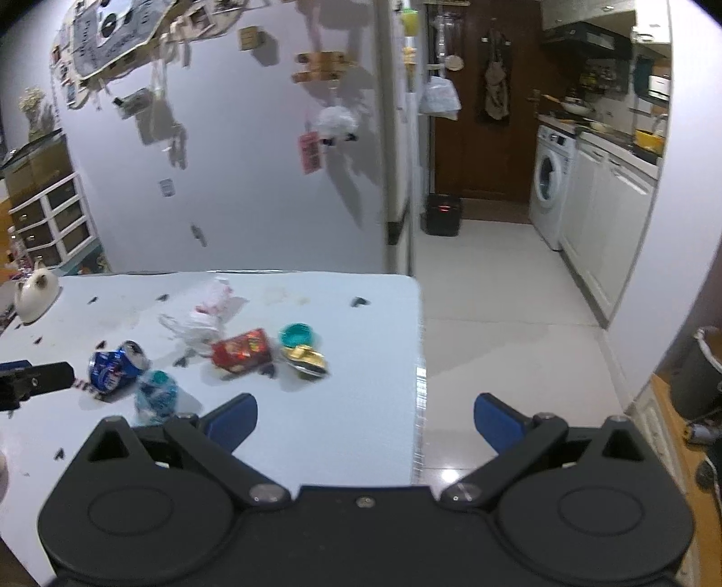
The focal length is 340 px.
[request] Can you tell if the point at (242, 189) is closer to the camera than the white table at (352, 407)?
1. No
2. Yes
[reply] 1
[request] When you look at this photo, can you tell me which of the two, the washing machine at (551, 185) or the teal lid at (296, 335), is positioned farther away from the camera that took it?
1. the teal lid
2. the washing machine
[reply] 2
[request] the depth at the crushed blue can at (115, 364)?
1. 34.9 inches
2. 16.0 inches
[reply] 2
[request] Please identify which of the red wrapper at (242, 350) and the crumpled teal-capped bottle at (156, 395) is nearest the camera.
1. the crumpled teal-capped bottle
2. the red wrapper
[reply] 1
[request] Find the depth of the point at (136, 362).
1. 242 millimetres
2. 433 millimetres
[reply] 2
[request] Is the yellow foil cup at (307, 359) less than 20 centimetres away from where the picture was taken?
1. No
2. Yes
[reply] 1
